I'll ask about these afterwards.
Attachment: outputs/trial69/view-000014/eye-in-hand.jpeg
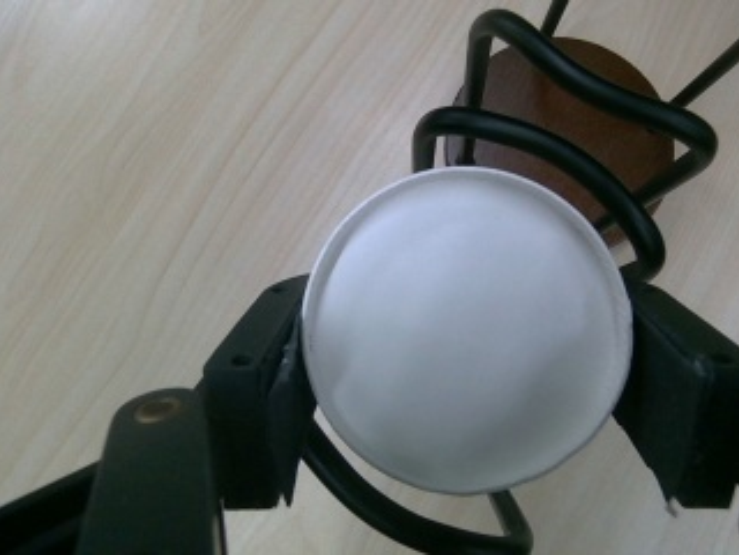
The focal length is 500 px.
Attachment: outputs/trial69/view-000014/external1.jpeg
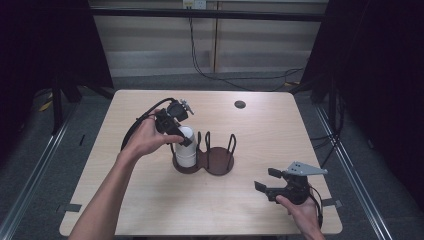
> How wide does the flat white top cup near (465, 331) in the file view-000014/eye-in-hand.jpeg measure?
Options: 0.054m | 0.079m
0.054m
